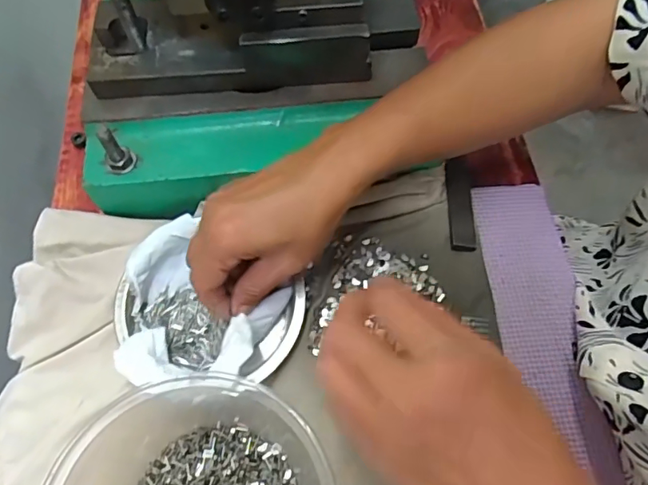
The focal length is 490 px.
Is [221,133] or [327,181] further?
[221,133]

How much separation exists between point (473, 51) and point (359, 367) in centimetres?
21.4

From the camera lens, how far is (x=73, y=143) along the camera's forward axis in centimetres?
41.6

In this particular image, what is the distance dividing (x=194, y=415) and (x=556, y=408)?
0.234m

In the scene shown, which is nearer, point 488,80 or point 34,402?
point 488,80

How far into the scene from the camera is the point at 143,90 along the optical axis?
349 mm

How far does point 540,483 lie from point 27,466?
302 millimetres

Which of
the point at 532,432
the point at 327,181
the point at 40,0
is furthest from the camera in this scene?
the point at 40,0

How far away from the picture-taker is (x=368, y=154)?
0.288 m

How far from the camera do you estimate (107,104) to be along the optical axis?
13.76 inches

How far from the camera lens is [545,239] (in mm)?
374

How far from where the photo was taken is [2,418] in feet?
1.071

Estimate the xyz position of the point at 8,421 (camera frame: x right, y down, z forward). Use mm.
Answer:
(-208, 118, 325)

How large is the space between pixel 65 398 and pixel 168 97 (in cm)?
21.8

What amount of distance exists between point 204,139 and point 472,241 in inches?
8.14

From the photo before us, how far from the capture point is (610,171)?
1.375 m

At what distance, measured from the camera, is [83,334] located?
0.339 metres

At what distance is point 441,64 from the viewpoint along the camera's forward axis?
309 millimetres

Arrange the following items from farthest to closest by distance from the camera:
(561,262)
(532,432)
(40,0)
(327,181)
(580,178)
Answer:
(580,178) > (40,0) > (561,262) > (327,181) > (532,432)

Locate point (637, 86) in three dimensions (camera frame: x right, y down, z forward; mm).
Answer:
(190, -95, 295)

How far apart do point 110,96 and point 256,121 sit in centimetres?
10.5

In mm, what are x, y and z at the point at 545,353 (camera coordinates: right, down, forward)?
(152, 76, 335)

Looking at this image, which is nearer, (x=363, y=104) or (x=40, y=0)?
(x=363, y=104)
